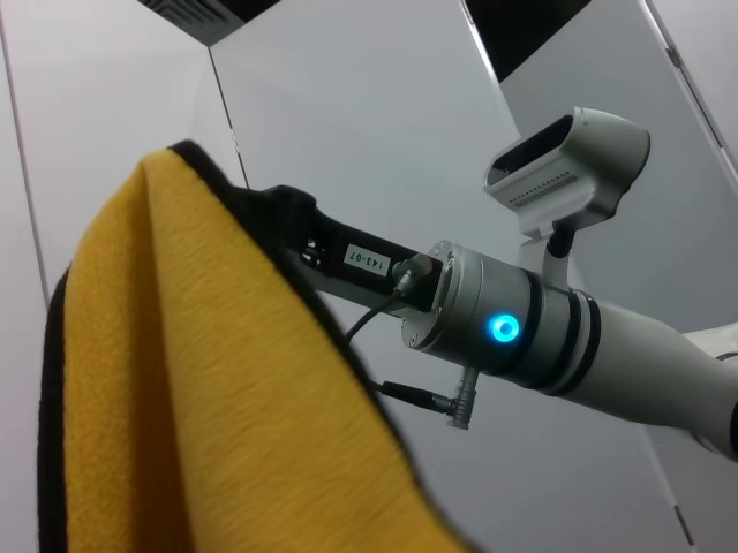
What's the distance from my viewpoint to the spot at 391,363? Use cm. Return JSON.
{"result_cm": 86.6}

